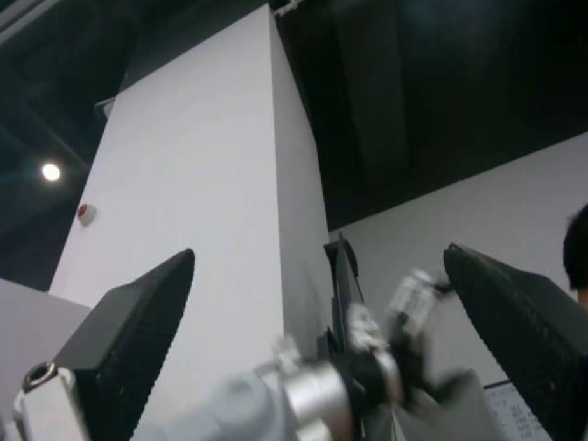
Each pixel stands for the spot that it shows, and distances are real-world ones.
Operator: I'm wondering how far point [129, 37] is from point [97, 31].
Robot: 0.22 meters
Operator: camera to point [374, 56] longer than camera to point [302, 315]?
Robot: yes
Operator: Find the difference in distance from the camera, point [129, 37] versus point [170, 371].
Robot: 1.31 meters
Operator: Distance of point [560, 16] from the lens?
Robot: 2.29 meters
